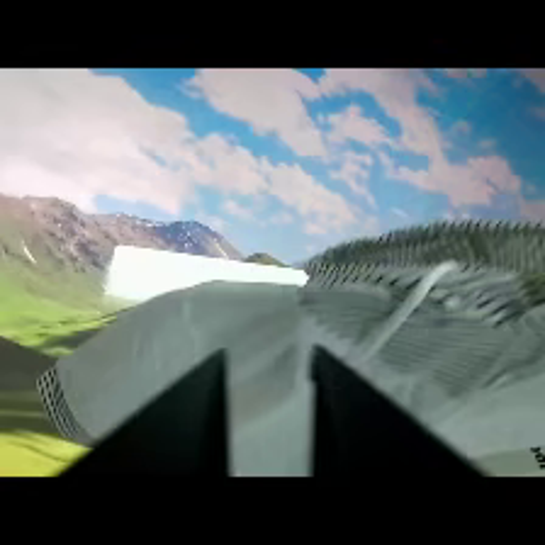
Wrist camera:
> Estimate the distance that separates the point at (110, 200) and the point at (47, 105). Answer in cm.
Best guess: 12.3 centimeters.
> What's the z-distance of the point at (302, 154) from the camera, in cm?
Somewhere near 74.7 centimeters.
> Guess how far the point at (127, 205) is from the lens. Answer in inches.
Roughly 24.8 inches.
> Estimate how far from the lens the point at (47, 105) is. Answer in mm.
Depth: 625 millimeters.
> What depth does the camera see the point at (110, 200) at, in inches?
It's about 24.5 inches away.
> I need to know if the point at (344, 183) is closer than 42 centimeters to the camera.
no
